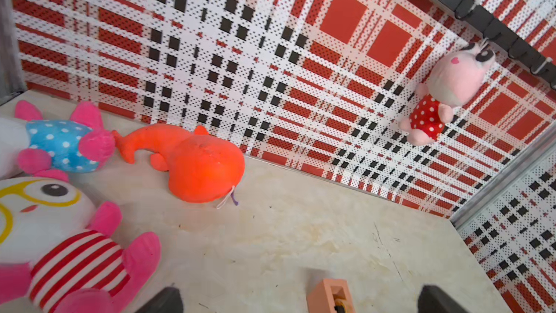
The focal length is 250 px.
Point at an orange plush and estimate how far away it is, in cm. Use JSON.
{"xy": [203, 160], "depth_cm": 39.4}
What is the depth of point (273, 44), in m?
0.493
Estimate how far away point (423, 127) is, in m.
0.528
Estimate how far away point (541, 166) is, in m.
0.705
